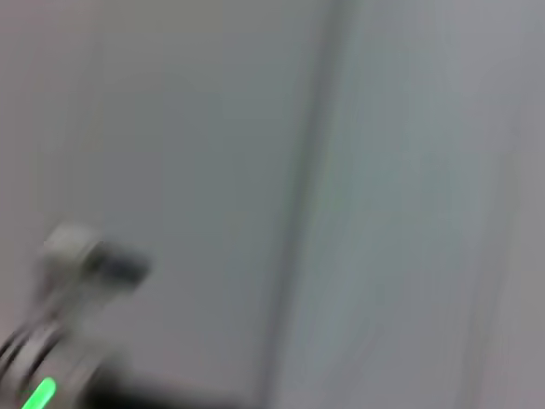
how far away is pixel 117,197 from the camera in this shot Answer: around 73.6 centimetres
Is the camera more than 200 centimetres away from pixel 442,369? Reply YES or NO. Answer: NO
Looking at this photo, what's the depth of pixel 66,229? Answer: around 71.1 centimetres
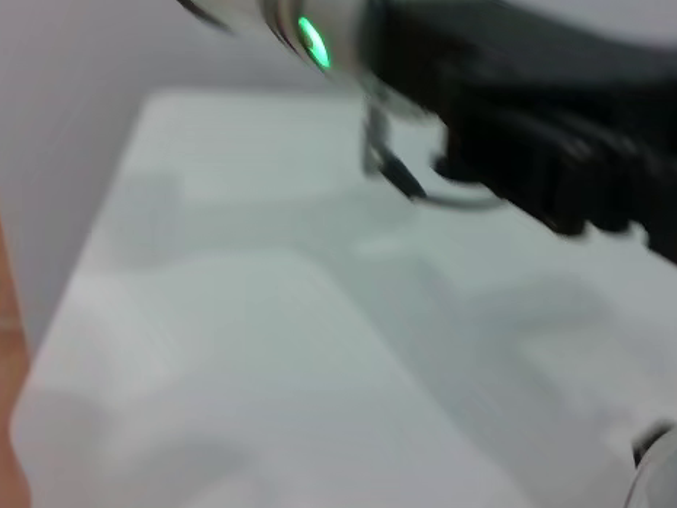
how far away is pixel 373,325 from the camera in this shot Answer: around 45.9 centimetres
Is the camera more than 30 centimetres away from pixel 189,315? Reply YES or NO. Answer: YES
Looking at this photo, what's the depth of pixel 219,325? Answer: around 45.0 centimetres
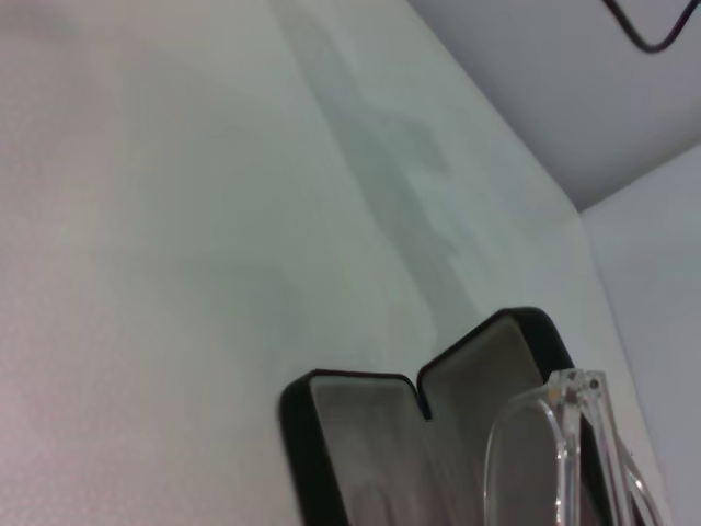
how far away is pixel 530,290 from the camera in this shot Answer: around 47.4 centimetres
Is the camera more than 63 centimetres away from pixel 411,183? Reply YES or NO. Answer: NO
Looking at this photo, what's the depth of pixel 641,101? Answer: around 60.3 centimetres
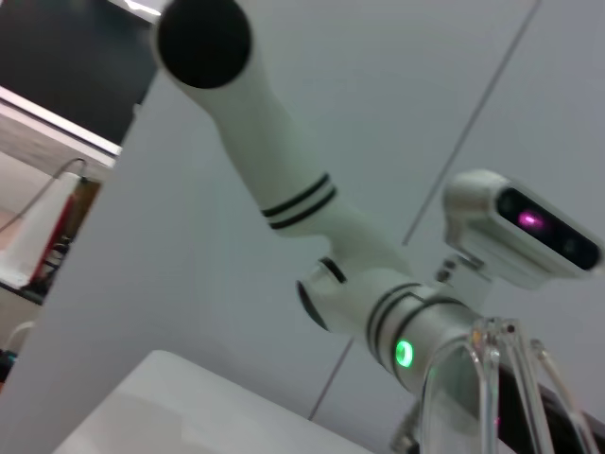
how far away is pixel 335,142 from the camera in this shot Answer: around 65.0 centimetres
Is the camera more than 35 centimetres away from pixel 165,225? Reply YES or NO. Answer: YES
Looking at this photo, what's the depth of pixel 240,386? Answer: around 66.8 centimetres
